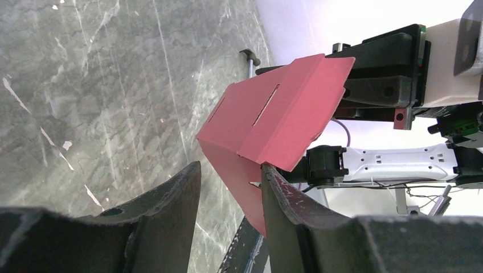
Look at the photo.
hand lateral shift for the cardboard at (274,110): Right by 1.0 inches
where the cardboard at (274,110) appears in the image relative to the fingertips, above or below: Above
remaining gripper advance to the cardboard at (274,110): 1.2 inches
